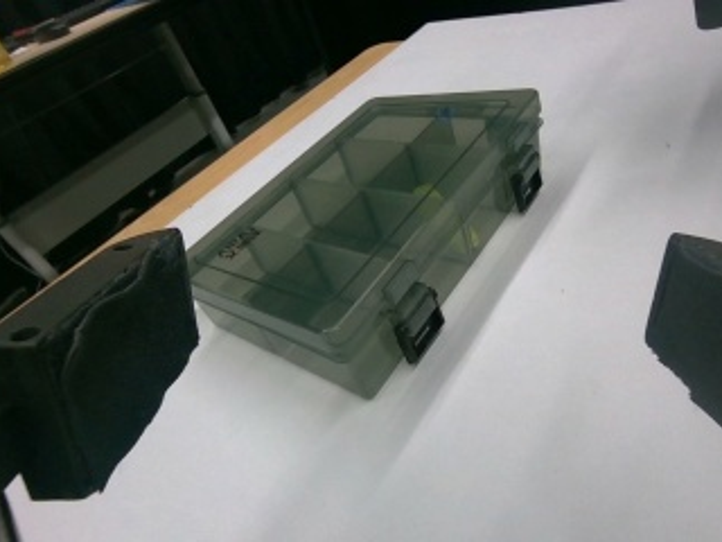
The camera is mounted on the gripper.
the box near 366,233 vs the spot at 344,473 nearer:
The spot at 344,473
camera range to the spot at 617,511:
156 mm
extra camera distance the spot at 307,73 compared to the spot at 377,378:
2384 mm
